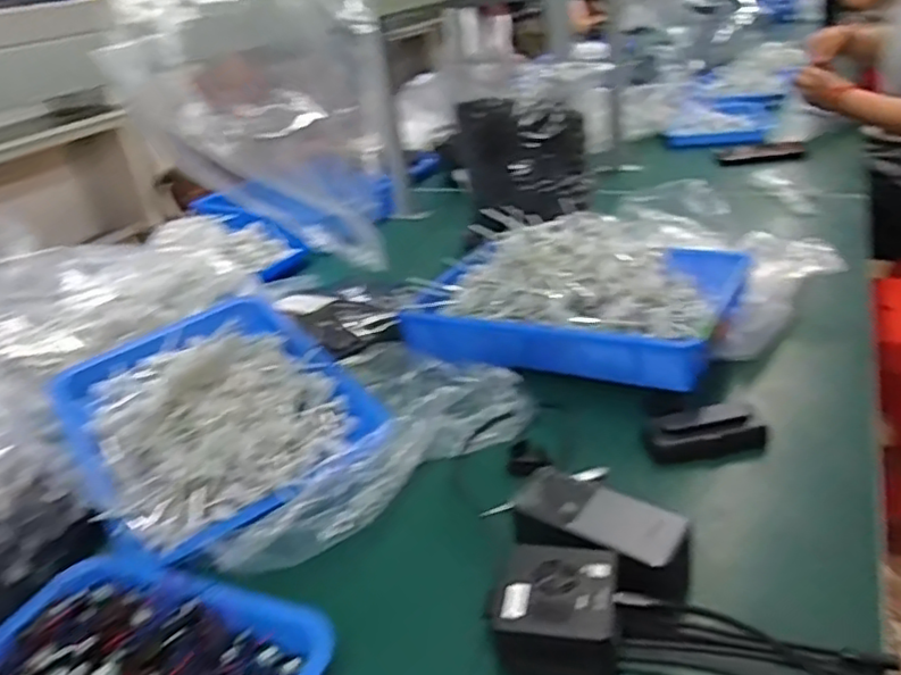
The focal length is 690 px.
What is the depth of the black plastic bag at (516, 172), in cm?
100.9
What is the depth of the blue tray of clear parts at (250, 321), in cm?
68.6
